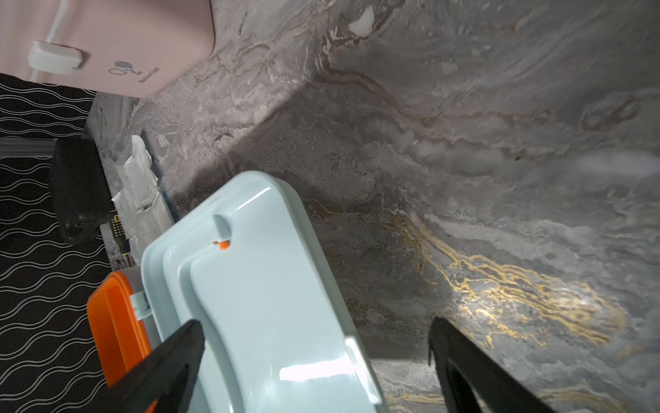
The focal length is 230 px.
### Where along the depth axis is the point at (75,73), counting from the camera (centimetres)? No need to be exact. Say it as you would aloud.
Twenty-seven centimetres

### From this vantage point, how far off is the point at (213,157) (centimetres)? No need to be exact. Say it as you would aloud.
Thirty-one centimetres

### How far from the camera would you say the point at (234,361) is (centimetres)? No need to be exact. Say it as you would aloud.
Eighteen centimetres

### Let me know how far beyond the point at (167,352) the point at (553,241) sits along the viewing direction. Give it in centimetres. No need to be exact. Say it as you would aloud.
Seven centimetres

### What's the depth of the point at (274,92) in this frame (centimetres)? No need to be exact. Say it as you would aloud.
Twenty-four centimetres

